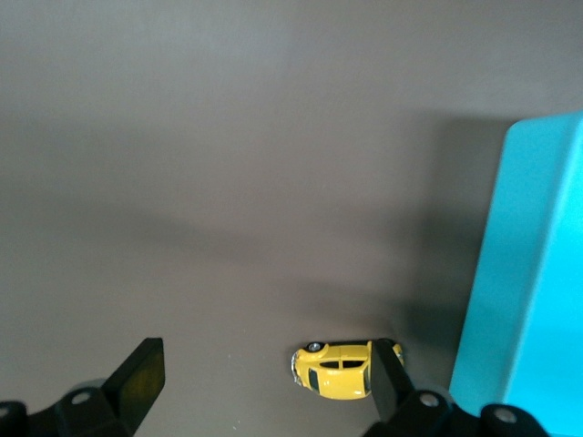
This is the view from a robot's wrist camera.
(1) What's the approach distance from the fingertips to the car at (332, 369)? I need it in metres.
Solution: Looks like 0.151 metres.
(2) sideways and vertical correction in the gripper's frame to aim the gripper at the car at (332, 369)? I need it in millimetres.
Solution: It's 49 millimetres right and 97 millimetres down in the gripper's frame.
